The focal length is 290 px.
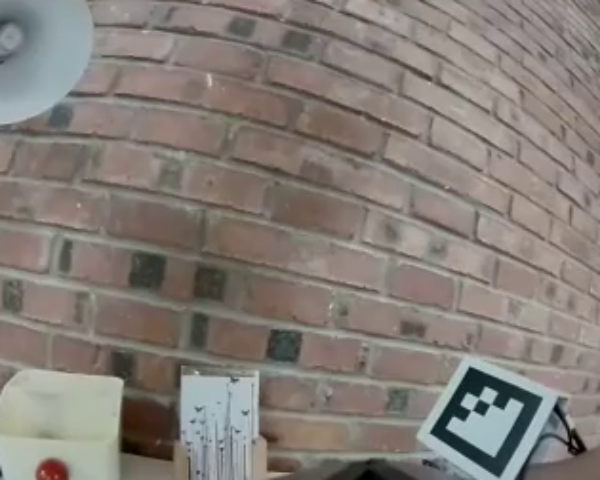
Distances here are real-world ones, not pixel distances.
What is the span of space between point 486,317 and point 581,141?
0.51 m

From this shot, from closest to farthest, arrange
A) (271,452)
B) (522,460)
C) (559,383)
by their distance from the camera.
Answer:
(522,460) < (271,452) < (559,383)

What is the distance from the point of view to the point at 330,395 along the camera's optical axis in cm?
33.9

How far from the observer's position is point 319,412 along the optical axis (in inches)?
13.11

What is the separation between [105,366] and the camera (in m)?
0.31

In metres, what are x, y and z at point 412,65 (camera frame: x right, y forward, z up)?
(0.160, 0.424, 0.285)

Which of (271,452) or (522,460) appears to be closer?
(522,460)

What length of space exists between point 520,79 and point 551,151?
0.523 feet

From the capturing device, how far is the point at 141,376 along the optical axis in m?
0.32

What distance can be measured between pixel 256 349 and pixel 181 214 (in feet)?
0.60

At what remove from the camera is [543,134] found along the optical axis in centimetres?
45.8

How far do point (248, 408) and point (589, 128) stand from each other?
918 mm

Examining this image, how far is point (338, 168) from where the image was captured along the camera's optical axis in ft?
1.26

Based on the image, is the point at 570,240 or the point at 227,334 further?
the point at 570,240

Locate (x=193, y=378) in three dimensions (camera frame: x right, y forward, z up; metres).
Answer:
(-0.120, 0.284, -0.140)

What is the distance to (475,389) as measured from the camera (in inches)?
5.15

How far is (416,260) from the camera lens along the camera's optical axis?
0.38 metres

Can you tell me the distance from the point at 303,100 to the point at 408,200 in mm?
195

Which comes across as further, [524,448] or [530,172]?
[530,172]

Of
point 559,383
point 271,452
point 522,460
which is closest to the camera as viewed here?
point 522,460

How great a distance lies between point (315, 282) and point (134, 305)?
0.724ft

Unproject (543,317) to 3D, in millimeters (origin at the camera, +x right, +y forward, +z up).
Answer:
(452, 404, -120)

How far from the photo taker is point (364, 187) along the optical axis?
38.5cm
